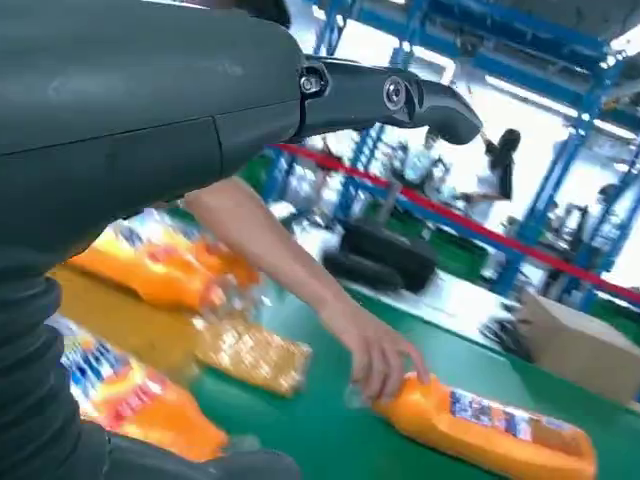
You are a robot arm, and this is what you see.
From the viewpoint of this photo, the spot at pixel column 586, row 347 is 73.8 cm away.
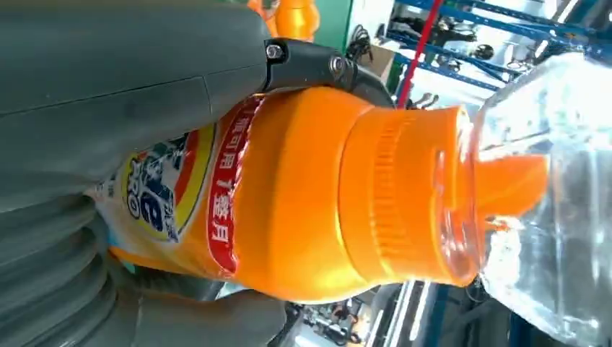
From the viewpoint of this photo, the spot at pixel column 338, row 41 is 69.7 cm away.
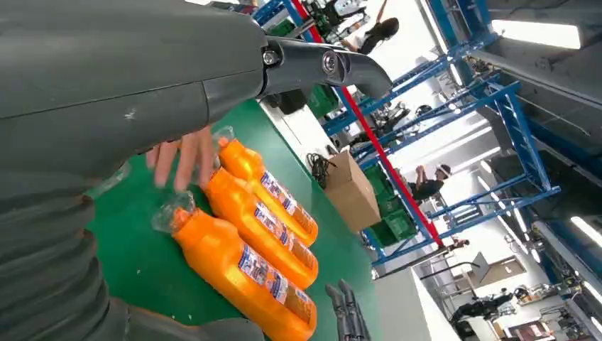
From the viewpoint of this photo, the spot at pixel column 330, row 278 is 70.8 cm away.
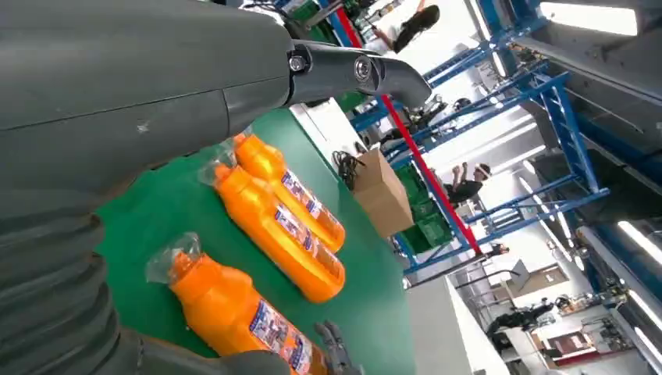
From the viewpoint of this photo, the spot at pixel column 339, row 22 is 195.3 cm away.
